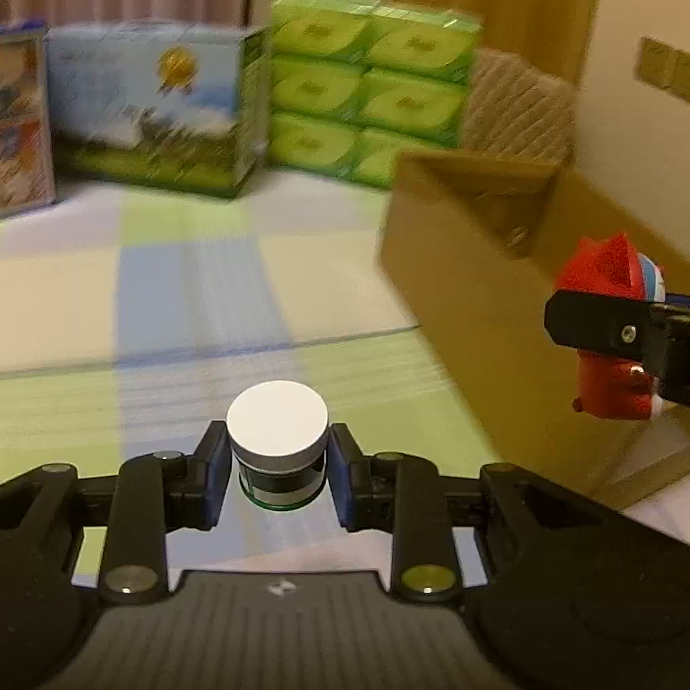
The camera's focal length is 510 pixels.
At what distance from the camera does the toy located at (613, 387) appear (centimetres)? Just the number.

14.6

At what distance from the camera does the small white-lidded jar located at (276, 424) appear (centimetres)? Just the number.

13.5

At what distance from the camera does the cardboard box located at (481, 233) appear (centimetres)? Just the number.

33.0

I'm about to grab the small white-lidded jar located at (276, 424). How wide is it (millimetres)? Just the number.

25

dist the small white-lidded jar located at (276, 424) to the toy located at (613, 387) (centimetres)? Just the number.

11.6

